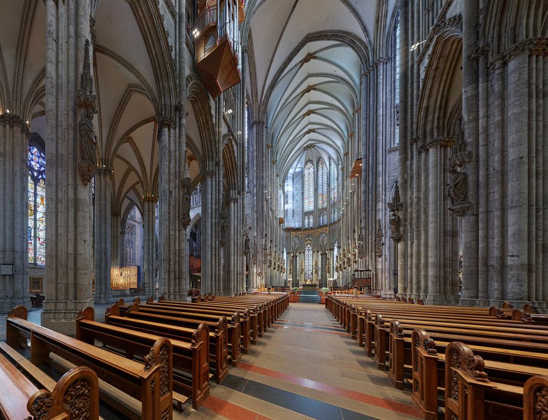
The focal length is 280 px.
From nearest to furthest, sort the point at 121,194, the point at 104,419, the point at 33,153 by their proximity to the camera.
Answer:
the point at 104,419, the point at 33,153, the point at 121,194

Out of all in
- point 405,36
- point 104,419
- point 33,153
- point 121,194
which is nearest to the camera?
point 104,419

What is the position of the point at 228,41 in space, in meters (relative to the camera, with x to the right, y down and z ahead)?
(-1.88, -6.96, 11.38)

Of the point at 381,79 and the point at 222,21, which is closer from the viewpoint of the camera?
the point at 222,21

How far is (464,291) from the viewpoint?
811 cm

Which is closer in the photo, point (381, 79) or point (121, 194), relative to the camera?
point (381, 79)

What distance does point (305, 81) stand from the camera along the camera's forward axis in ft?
110

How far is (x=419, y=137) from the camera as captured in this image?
12.8 metres

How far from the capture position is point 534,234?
6816 millimetres

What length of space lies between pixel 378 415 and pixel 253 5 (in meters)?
23.0

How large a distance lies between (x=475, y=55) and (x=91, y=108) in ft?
34.2

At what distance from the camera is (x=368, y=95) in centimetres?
2217

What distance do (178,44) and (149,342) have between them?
12141 mm

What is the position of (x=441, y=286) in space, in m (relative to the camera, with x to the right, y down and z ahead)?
(6.77, 3.09, 11.16)

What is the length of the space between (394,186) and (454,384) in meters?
17.5

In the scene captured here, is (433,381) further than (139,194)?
No

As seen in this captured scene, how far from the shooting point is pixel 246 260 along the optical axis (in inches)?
886

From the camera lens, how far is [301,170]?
50.4m

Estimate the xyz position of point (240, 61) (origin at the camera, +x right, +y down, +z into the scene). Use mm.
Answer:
(-2244, -9917, 18438)

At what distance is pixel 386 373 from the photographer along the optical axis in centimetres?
457

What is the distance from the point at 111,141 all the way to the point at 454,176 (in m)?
17.7

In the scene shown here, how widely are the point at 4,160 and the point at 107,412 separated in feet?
43.4

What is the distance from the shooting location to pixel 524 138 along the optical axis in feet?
22.9
